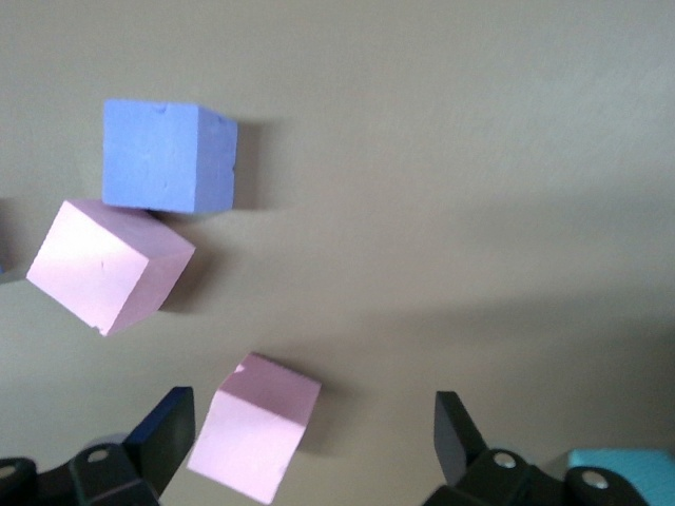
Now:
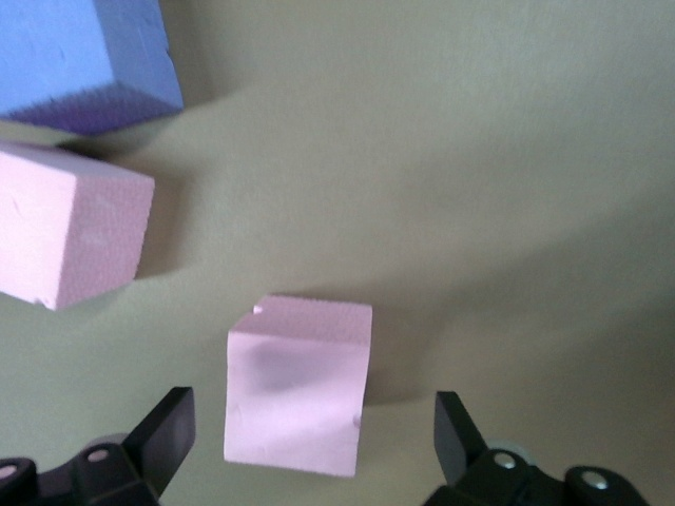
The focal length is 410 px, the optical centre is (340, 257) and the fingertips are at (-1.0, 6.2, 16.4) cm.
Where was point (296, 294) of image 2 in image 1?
[271, 359]
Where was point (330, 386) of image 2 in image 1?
[273, 440]
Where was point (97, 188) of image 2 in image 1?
[158, 263]
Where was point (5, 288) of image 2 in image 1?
[77, 312]
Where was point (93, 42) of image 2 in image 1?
[188, 186]
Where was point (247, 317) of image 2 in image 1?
[231, 375]
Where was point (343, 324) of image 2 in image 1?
[295, 398]
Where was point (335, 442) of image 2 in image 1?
[265, 479]
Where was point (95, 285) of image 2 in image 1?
[134, 318]
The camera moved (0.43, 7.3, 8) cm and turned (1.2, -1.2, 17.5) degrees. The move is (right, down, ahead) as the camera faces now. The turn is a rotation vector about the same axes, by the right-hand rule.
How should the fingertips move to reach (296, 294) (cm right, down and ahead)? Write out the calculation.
In image 1: (271, 359)
Lens distortion: small
Corrected for the turn = (271, 359) rotated by (-1.2, 1.2, -17.5) degrees = (315, 383)
Disparity in y = 383 − 294 = 89 px
Pixels from centre = 383 − 257 = 126 px
Depth = (focal length × move down − pixels from centre × move ahead) ÷ disparity = (410 × 7.3 − 126 × 8) ÷ 89 = (2993 − 1008) ÷ 89 = 1985 ÷ 89 = 22.3 cm
Right of the camera = (x − centre x) × depth ÷ focal length = (296 − 340) × 22.3 ÷ 410 = -2.4 cm
Down from the camera = (y − centre y) × depth ÷ focal length = (294 − 257) × 22.3 ÷ 410 = 2.0 cm
Offset = (right, down, depth) − fingertips = (-2.4, 2.0, 22.3) − (-1.0, 6.2, 16.4) = (-1.4, -4.2, 5.9) cm
Is that point where the fingertips would close? no
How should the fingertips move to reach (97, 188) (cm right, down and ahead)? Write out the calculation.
In image 1: (158, 263)
Lens distortion: small
Corrected for the turn = (158, 263) rotated by (-1.2, 1.2, -17.5) degrees = (179, 324)
Disparity in y = 324 − 188 = 136 px
Pixels from centre = 324 − 257 = 67 px
Depth = (focal length × move down − pixels from centre × move ahead) ÷ disparity = (410 × 7.3 − 67 × 8) ÷ 136 = (2993 − 536) ÷ 136 = 2457 ÷ 136 = 18.1 cm
Right of the camera ≈ -10.9 cm
Down from the camera ≈ -3.1 cm
Offset = (right, down, depth) − fingertips = (-10.9, -3.1, 18.1) − (-1.0, 6.2, 16.4) = (-9.9, -9.3, 1.7) cm
Is that point where the fingertips would close? no
